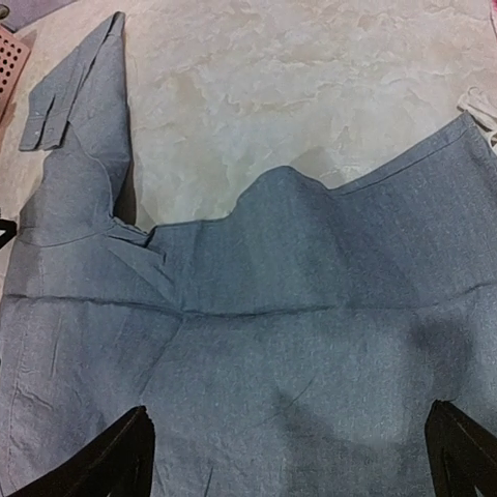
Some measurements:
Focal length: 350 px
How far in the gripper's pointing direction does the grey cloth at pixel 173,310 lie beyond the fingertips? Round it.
16cm
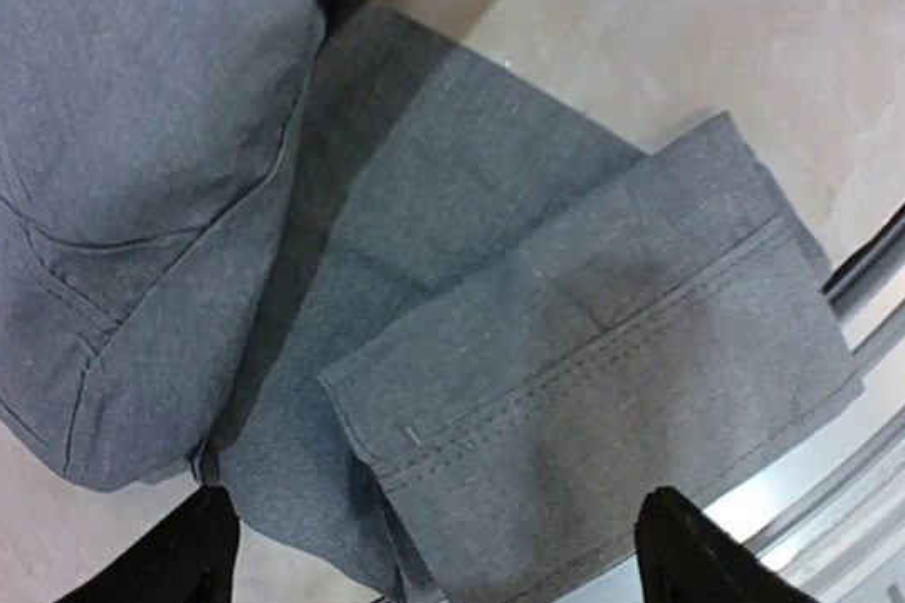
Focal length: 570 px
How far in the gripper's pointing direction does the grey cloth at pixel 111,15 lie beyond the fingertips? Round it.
10cm
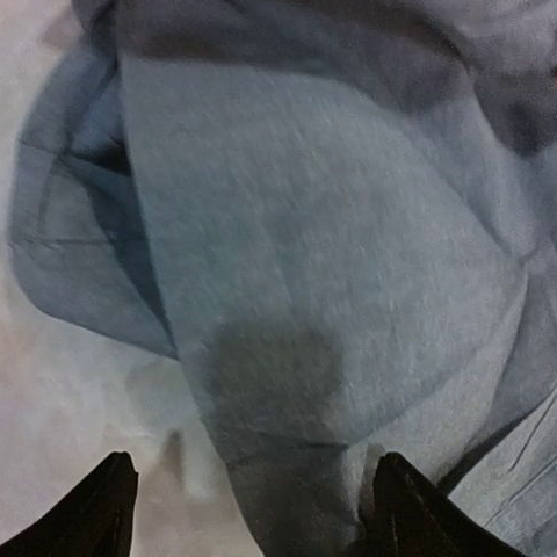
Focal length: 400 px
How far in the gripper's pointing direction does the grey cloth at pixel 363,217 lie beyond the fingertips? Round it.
5cm
